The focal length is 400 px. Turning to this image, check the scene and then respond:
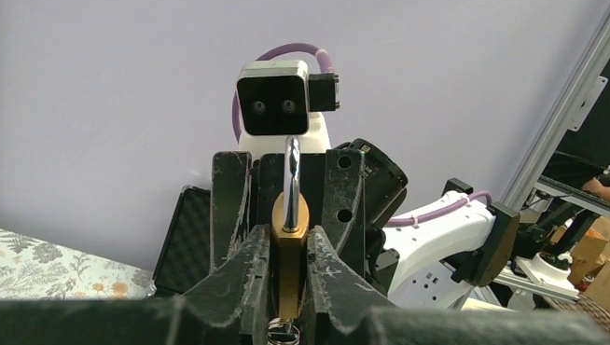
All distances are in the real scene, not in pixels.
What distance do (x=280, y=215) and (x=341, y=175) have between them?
0.301 feet

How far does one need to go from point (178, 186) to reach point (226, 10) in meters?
0.350

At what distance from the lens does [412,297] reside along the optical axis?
537 millimetres

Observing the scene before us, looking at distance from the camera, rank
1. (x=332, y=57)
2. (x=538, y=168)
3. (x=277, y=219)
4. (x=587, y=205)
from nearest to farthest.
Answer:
(x=277, y=219) → (x=332, y=57) → (x=538, y=168) → (x=587, y=205)

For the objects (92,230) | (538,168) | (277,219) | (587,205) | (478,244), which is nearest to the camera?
(277,219)

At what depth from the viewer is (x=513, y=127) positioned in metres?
0.764

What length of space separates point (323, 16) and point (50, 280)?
690mm

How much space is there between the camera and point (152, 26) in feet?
2.306

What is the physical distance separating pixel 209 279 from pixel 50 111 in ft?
2.702

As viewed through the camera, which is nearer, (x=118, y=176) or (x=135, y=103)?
(x=135, y=103)

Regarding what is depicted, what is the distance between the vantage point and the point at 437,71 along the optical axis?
28.67 inches

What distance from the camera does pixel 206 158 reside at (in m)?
0.786

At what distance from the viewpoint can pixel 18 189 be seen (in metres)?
0.812

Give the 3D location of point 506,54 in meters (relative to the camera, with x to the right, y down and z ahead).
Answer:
(0.355, -0.208, 0.719)

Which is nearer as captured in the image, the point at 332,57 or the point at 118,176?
the point at 332,57

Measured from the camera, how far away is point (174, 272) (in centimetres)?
74.9

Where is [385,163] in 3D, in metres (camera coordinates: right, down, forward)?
(0.062, -0.007, 0.312)

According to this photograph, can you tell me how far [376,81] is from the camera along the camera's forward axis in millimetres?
735

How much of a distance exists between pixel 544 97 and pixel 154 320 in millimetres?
855

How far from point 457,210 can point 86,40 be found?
680 mm

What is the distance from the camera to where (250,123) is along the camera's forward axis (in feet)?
0.809

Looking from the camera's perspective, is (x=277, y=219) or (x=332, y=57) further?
(x=332, y=57)

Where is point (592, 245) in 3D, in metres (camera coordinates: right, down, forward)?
(2.238, 0.571, 3.142)
